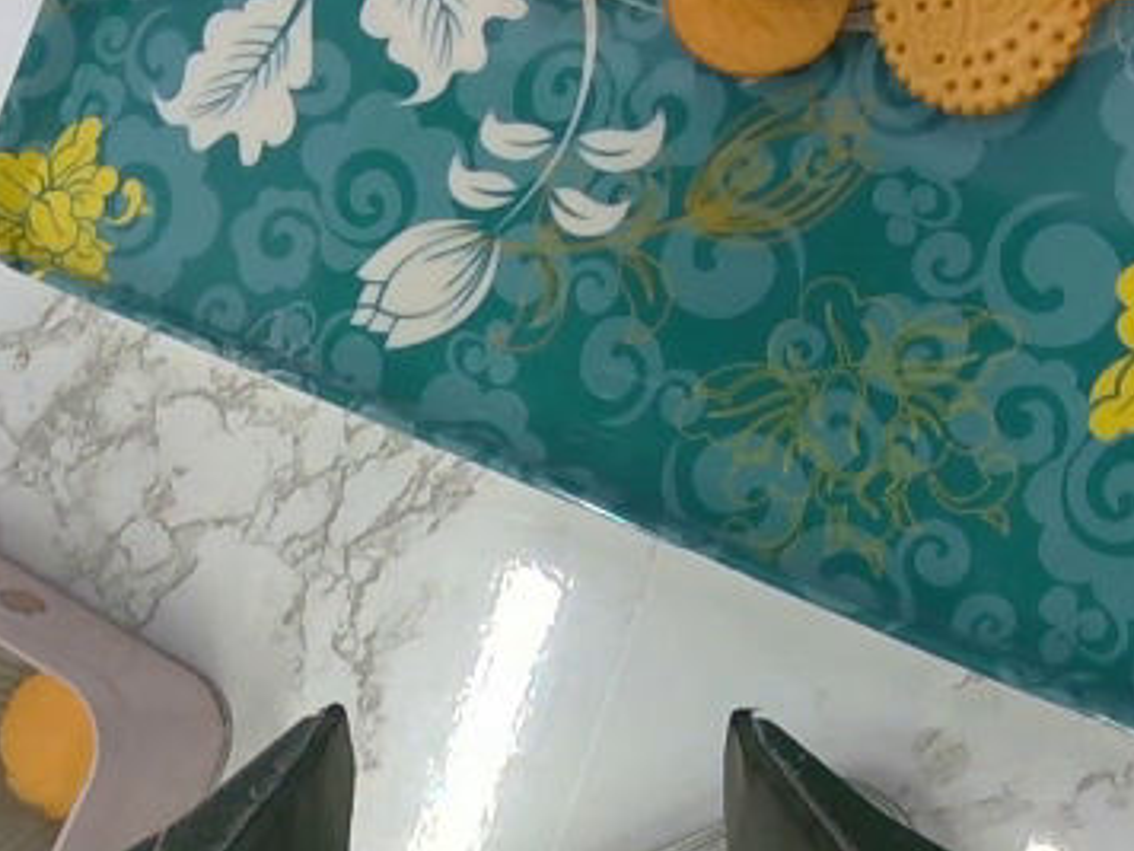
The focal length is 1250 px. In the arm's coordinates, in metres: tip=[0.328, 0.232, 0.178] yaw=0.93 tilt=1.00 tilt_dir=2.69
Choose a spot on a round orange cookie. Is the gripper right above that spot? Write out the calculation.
Round orange cookie: pixel (750, 30)
Where the gripper would land: (726, 730)
Offset right in the image ≈ 0.014 m
Offset up in the image ≈ 0.162 m
Image right, in the arm's axes = (cos(yaw), sin(yaw)) = (cos(0.93), sin(0.93)) = (0.598, 0.802)
Image up, in the arm's axes = (-sin(yaw), cos(yaw)) = (-0.802, 0.598)
Move = offset right × image right + offset up × image up = 0.014 × (0.598, 0.802) + 0.162 × (-0.802, 0.598) = (-0.122, 0.108) m
Goal = tip + move = (0.328, 0.232) + (-0.122, 0.108) = (0.206, 0.340) m
Distance to move = √((-0.122)² + 0.108²) = 0.163 m
Lined up (within 0.02 m)? 0.163 ≥ 0.02, so no
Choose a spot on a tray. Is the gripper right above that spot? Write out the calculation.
Tray: pixel (1097, 390)
Where the gripper would land: (726, 730)
Offset right in the image ≈ 0.088 m
Offset up in the image ≈ 0.077 m
Image right, in the arm's axes = (cos(yaw), sin(yaw)) = (cos(0.93), sin(0.93)) = (0.598, 0.802)
Image up, in the arm's axes = (-sin(yaw), cos(yaw)) = (-0.802, 0.598)
Move = offset right × image right + offset up × image up = 0.088 × (0.598, 0.802) + 0.077 × (-0.802, 0.598) = (-0.009, 0.117) m
Goal = tip + move = (0.328, 0.232) + (-0.009, 0.117) = (0.319, 0.349) m
Distance to move = √((-0.009)² + 0.117²) = 0.117 m
Lined up (within 0.02 m)? 0.117 ≥ 0.02, so no
